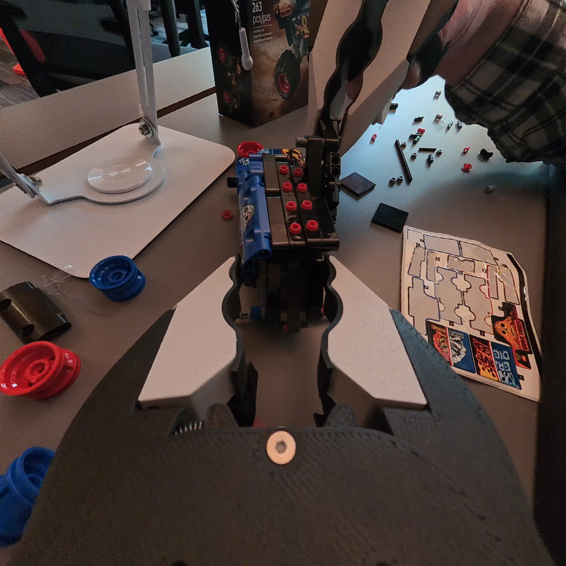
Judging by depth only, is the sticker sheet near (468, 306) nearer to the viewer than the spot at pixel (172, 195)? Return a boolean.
True

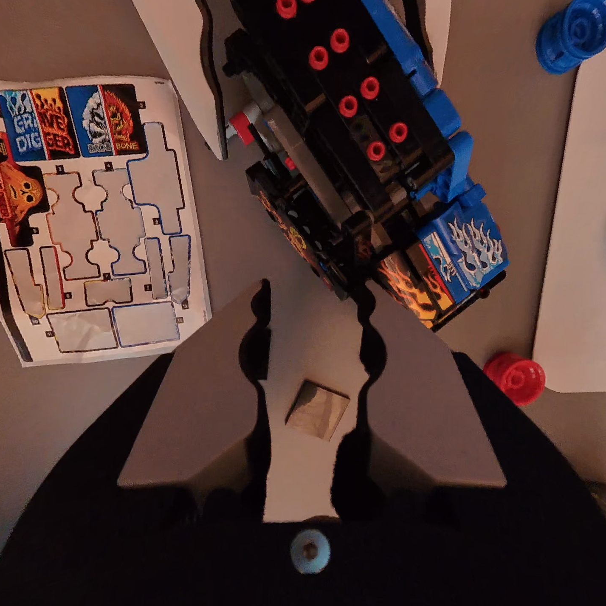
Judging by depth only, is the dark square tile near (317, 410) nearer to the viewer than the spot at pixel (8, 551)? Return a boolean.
False

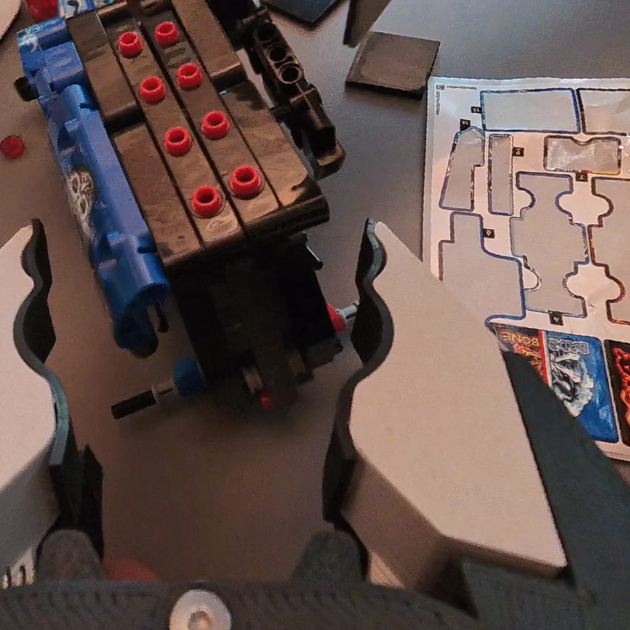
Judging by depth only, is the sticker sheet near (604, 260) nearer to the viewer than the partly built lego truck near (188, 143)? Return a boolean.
False

